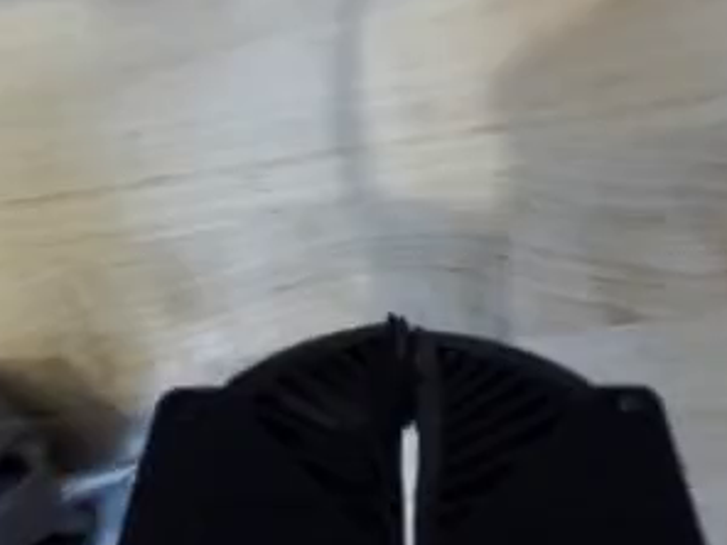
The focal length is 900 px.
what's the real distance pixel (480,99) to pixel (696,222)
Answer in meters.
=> Roughly 0.065 m.
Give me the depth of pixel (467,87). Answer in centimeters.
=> Estimated at 23.7 cm.
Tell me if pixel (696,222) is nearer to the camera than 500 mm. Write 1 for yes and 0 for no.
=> 1
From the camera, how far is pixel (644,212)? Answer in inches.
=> I'd estimate 9.2 in.
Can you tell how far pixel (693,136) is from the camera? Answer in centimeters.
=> The depth is 22.6 cm.
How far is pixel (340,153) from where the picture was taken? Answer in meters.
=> About 0.251 m from the camera.
